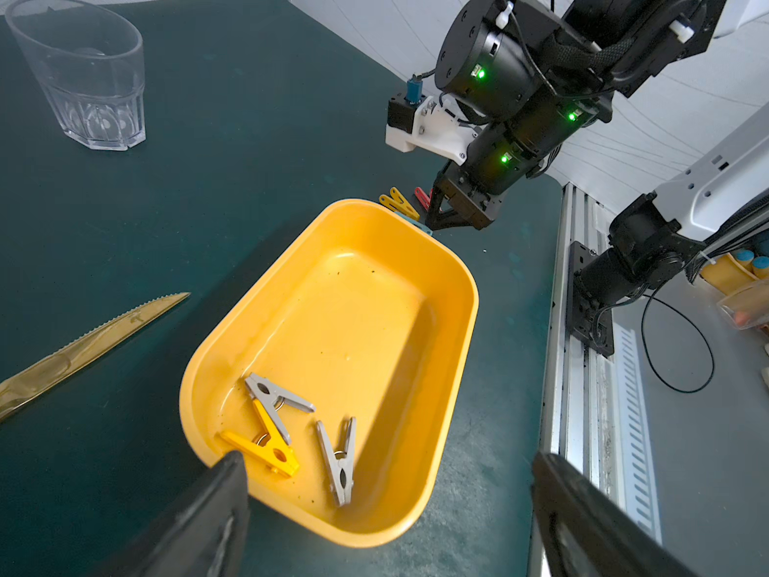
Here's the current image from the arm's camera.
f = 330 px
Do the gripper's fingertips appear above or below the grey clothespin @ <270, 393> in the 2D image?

Below

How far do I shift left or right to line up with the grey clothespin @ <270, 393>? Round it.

Left: 4 inches

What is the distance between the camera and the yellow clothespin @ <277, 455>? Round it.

Approximately 9 inches

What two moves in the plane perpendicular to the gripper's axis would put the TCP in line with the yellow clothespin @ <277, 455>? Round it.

Left: 3 inches; down: 5 inches

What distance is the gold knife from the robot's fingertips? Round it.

Approximately 10 inches

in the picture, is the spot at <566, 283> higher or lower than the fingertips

Higher

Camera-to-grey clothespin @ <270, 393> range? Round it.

Approximately 10 inches

